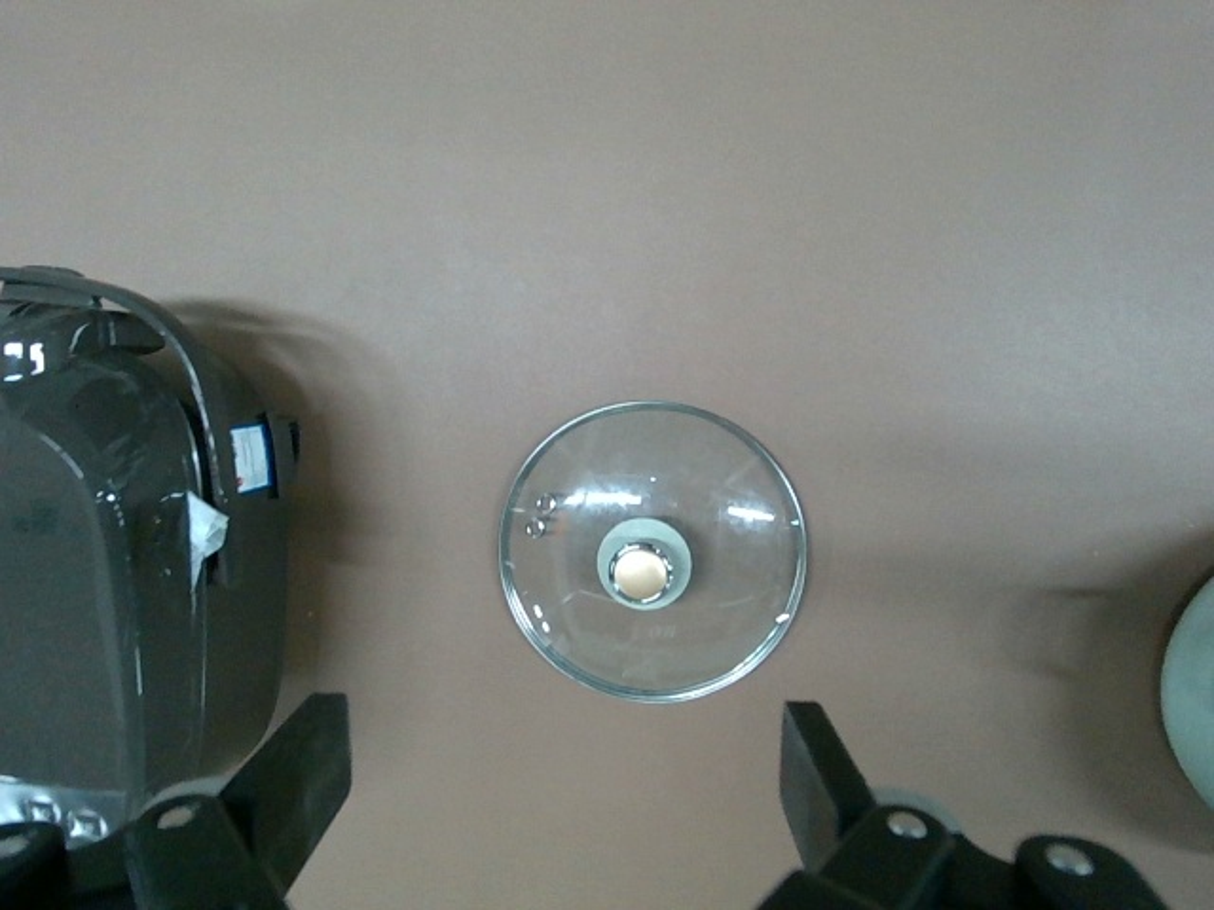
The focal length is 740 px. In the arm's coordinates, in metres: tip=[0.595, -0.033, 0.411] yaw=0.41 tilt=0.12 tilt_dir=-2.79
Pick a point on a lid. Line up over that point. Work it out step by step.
Lid: pixel (655, 541)
Going straight down, the gripper lands at: (664, 499)
Error right in the image ≈ -0.004 m
Error up in the image ≈ -0.025 m
Image right, in the arm's axes = (cos(yaw), sin(yaw)) = (cos(0.41), sin(0.41)) = (0.917, 0.399)
Image up, in the arm's axes = (-sin(yaw), cos(yaw)) = (-0.399, 0.917)
Move = error right * image right + error up * image up = -0.004 * (0.917, 0.399) + (-0.025) * (-0.399, 0.917) = (0.006, -0.025) m
Target = tip + move = (0.595, -0.033) + (0.006, -0.025) = (0.601, -0.058) m
Distance to move = sqrt(0.006^2 + (-0.025)^2) = 0.026 m
Lined up to begin with (within 0.02 m)? 0.026 >= 0.02, so no
